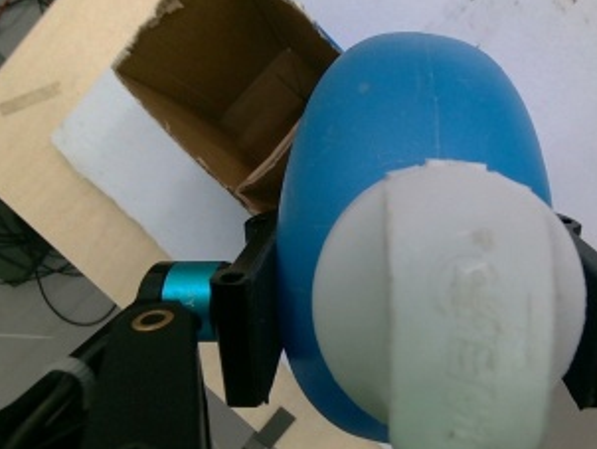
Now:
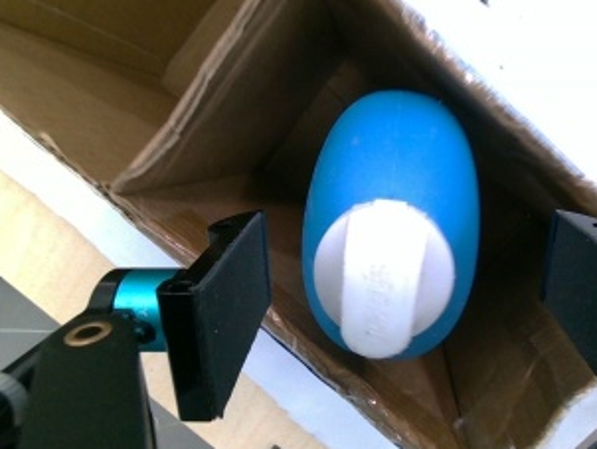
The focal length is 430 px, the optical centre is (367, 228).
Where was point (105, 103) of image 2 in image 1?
[206, 140]
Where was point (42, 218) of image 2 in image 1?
[112, 219]
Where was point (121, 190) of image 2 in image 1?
[242, 190]
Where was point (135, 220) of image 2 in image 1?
[248, 208]
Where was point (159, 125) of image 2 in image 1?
[231, 155]
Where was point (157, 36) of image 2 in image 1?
[223, 93]
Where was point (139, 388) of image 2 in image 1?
on the gripper
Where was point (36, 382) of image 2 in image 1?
on the gripper
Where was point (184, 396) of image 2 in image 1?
on the gripper
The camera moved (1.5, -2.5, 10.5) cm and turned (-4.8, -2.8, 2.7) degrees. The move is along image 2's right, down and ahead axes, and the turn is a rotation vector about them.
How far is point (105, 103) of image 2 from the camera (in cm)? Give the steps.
Same point in image 1: (206, 140)
Lens distortion: small
With the camera's turn undone = (206, 140) rotated by (4.8, 2.8, -2.7) degrees = (222, 111)
Shift in x = 222 - 105 = 117 px
Pixels from centre = 222 - 367 = -145 px
Depth = (focal length * move right - pixels from centre * move ahead) / shift = (430 * 1.5 - (-145) * 10.5) / 117 = (645 - (-1522.5)) / 117 = 2167.5 / 117 = 18.5 cm
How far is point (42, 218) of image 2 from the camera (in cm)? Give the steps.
Same point in image 1: (112, 219)
Lens distortion: small
With the camera's turn undone = (112, 219) rotated by (4.8, 2.8, -2.7) degrees = (138, 195)
Shift in x = 138 - 42 = 96 px
Pixels from centre = 138 - 367 = -229 px
Depth = (focal length * move right - pixels from centre * move ahead) / shift = (430 * 1.5 - (-229) * 10.5) / 96 = (645 - (-2404.5)) / 96 = 3049.5 / 96 = 31.8 cm
